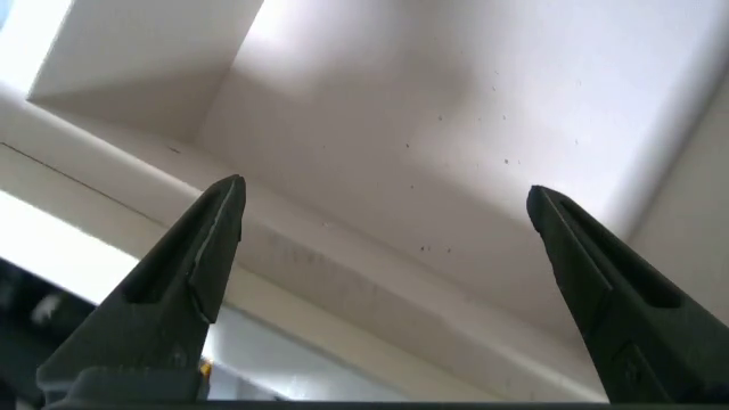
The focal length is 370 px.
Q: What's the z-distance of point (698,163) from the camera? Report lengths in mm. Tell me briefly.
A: Looks like 248 mm.
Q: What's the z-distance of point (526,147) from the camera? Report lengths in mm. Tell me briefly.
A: Looks like 279 mm.
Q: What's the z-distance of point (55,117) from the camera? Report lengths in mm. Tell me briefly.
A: Looks like 153 mm.
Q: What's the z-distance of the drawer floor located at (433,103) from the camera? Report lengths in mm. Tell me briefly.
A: Looks like 276 mm.
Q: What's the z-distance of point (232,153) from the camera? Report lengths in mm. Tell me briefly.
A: Looks like 281 mm.
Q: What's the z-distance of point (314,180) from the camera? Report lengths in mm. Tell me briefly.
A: Looks like 283 mm.
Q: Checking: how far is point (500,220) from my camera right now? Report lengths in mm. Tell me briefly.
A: Around 285 mm.
